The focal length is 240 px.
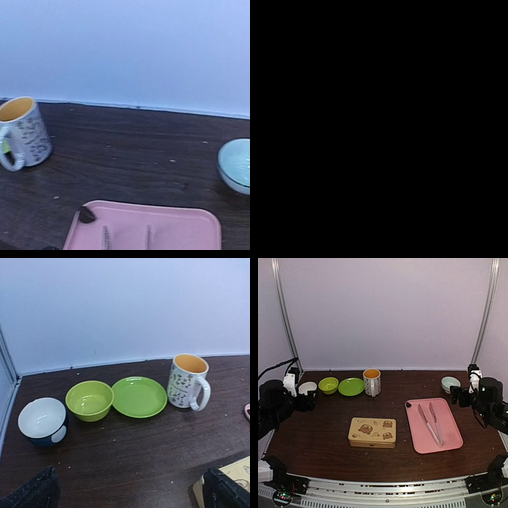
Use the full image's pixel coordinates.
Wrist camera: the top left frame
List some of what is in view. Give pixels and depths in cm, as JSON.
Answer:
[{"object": "pink tray", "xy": [185, 235], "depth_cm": 32.3}]

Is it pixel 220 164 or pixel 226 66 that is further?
pixel 226 66

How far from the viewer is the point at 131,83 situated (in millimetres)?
605

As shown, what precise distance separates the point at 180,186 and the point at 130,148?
13.6 cm

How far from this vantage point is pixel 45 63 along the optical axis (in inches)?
25.51

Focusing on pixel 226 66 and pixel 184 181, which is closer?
pixel 184 181

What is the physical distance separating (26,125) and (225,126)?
16.31 inches

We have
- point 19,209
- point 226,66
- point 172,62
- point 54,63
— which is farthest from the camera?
point 54,63

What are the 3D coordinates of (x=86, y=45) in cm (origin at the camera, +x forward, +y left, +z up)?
(57.9, 9.8, 19.7)

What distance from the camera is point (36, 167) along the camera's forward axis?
1.568ft

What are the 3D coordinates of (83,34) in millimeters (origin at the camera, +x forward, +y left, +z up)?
(563, 105, 220)

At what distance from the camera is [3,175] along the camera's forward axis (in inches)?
18.49

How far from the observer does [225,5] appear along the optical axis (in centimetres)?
42.6

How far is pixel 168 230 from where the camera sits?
13.15 inches

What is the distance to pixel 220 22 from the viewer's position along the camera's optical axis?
0.449 metres

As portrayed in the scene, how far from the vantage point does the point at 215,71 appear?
20.36 inches

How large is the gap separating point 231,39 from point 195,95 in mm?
164

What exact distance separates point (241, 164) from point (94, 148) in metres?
0.292
